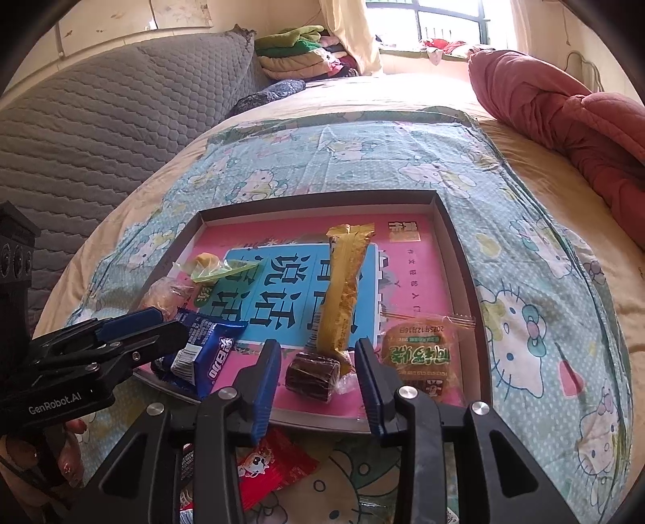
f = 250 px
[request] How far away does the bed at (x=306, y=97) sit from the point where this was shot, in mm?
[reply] Maybe 835 millimetres.
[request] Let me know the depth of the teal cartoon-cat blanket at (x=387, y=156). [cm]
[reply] It's 35.8 centimetres away.
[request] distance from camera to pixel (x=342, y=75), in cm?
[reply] Roughly 126.2 centimetres.
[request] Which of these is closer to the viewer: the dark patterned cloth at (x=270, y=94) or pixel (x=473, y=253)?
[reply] Looks like pixel (x=473, y=253).
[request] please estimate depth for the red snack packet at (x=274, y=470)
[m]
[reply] It's 0.111 metres away.
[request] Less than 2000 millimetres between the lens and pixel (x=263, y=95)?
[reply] Yes
